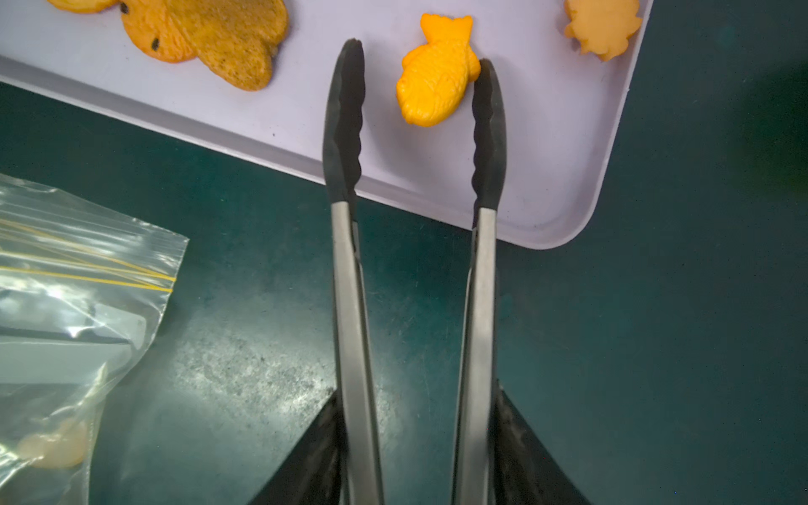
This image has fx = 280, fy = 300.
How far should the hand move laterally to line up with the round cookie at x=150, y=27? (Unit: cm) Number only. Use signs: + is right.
-13.3

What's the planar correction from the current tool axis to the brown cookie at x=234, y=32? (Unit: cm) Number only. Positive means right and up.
-9.1, 11.4

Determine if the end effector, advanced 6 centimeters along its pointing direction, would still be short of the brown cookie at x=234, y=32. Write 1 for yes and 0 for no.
1

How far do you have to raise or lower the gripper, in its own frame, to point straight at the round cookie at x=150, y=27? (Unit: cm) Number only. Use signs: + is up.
11.6

